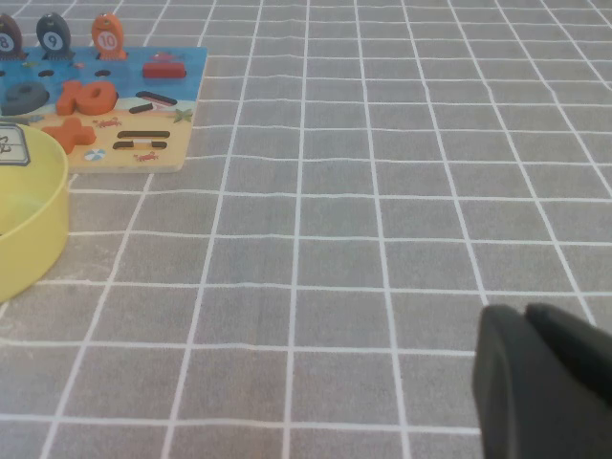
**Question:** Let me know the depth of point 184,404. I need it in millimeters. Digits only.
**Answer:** 249

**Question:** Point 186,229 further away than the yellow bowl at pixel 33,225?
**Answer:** yes

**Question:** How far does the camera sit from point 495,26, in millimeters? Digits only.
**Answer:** 544

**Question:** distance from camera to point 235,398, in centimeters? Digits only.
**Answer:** 25.0

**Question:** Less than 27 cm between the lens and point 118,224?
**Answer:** no

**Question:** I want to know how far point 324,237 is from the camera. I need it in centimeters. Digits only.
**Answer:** 32.7

